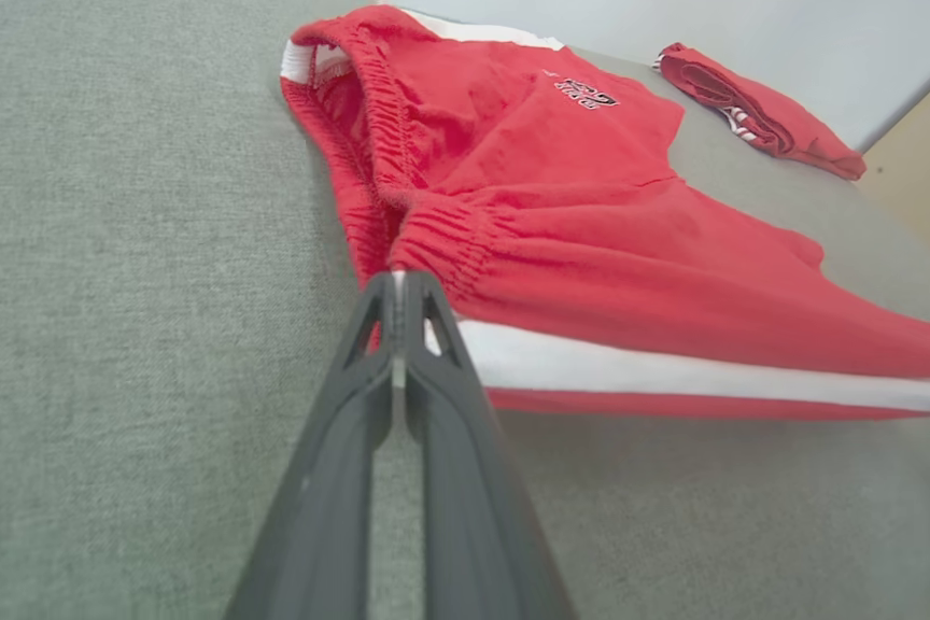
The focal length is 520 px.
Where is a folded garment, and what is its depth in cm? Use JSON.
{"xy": [759, 113], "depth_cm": 48.2}
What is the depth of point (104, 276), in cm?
16.6
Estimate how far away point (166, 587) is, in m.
0.124
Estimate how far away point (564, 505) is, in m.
0.178
